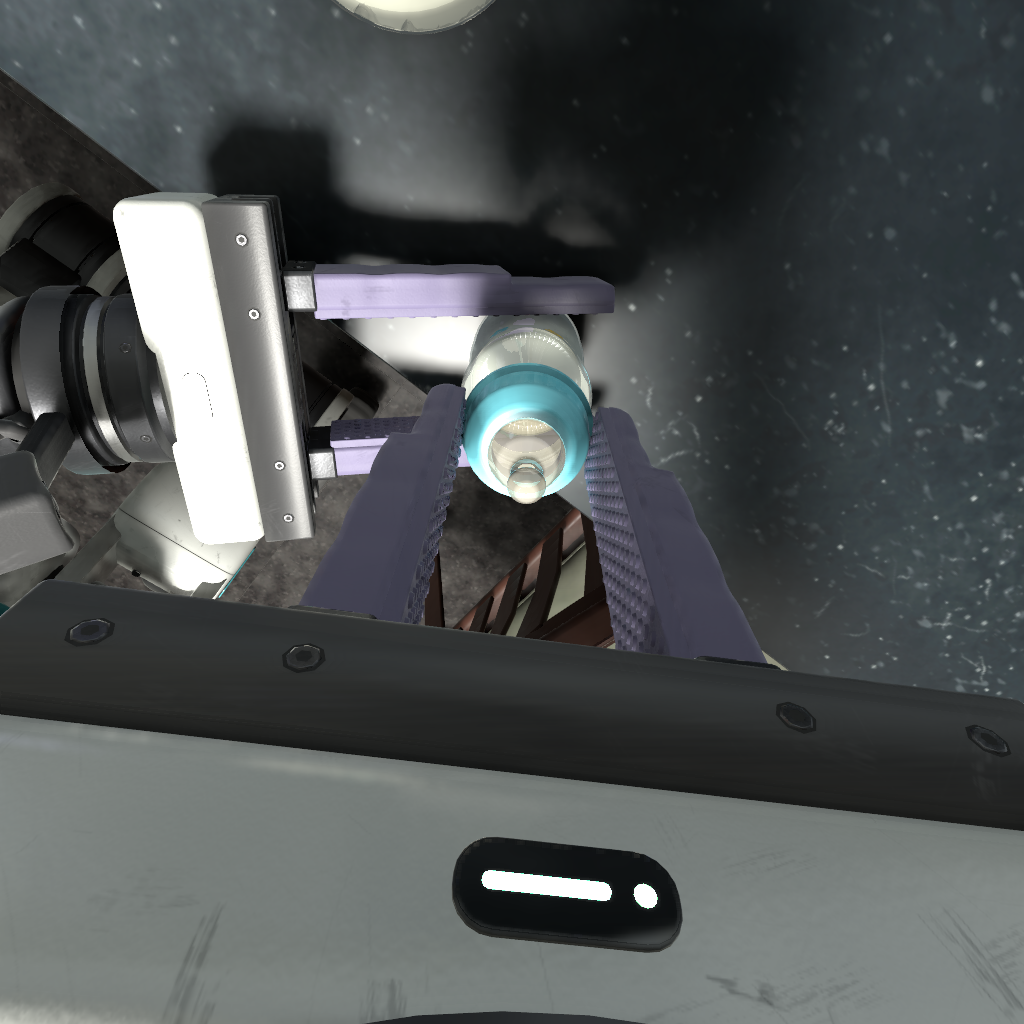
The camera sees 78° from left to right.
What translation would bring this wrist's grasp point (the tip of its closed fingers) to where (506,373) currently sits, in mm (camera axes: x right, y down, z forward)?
(-7, -17, -9)

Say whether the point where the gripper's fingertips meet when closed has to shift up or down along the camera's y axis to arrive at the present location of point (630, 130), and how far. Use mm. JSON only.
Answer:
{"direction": "up", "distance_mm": 129}

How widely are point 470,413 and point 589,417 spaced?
3.9 centimetres

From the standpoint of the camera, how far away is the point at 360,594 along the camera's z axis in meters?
0.100

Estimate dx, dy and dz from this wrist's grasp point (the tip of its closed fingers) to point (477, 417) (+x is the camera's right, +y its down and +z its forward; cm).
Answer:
(-1.6, -0.2, -1.5)

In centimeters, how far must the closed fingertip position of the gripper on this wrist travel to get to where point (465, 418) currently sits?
2.1

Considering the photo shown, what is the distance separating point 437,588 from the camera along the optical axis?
1053mm

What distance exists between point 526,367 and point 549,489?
0.129 feet

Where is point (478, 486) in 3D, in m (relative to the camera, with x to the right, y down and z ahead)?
(-0.067, -0.051, 1.255)

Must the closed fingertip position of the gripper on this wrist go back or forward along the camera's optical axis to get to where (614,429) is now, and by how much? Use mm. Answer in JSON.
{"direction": "back", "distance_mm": 22}

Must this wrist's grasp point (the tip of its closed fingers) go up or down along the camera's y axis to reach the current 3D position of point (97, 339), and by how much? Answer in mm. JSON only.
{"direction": "up", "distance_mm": 32}

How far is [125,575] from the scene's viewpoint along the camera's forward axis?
1.385 m

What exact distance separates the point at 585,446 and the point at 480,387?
0.127ft

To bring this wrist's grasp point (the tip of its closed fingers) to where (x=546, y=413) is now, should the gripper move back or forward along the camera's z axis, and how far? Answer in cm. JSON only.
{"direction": "back", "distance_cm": 1.9}

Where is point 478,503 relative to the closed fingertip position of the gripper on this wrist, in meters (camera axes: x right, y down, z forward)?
(-0.073, 0.010, 1.068)

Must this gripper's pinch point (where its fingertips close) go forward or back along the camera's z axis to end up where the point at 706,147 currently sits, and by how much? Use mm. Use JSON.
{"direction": "forward", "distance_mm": 51}

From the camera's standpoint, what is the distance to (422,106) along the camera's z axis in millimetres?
253

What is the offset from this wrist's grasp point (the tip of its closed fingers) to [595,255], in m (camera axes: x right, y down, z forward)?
(0.032, -0.088, 0.072)

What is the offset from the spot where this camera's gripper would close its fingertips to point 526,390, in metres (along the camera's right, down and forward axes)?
(-0.001, -0.010, -0.019)

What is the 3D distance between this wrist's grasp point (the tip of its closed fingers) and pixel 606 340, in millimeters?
113
